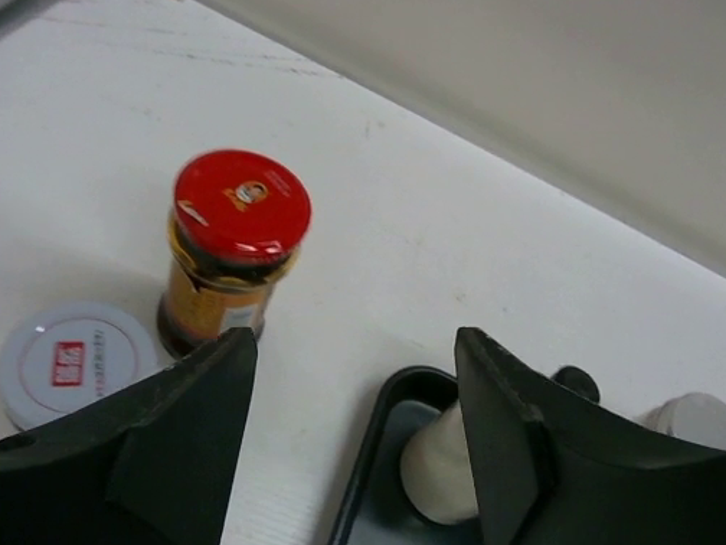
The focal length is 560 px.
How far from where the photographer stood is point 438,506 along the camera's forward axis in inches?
13.15

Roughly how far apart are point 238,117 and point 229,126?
1.5cm

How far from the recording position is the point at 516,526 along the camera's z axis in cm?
8.9

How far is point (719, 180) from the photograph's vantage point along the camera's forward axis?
591 mm

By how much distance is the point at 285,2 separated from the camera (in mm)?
589

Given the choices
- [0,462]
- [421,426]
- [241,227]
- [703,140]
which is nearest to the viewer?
[0,462]

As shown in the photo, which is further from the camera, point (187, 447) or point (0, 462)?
point (187, 447)

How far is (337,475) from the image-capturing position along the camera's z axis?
346 mm

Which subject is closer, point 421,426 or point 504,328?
point 421,426

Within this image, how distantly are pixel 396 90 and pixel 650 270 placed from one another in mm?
335

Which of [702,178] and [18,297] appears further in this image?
[702,178]

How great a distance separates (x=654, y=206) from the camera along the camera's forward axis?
2.089 feet

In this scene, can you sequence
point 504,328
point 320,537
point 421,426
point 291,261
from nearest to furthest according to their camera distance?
point 291,261 → point 320,537 → point 421,426 → point 504,328

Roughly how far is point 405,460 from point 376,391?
0.175 ft

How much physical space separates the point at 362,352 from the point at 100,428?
0.326 meters

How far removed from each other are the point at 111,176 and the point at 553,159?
458mm

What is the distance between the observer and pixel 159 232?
0.399 m

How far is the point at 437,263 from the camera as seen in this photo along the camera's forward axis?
480 mm

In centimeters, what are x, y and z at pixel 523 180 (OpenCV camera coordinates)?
(17.1, -9.7, 59.6)

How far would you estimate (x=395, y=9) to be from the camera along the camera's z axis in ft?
1.839

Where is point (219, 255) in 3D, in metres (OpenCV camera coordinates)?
(-0.065, -0.007, 0.254)

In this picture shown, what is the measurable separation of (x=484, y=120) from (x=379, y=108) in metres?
0.127

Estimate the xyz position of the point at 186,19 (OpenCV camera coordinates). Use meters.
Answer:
(-0.171, -0.245, 0.545)
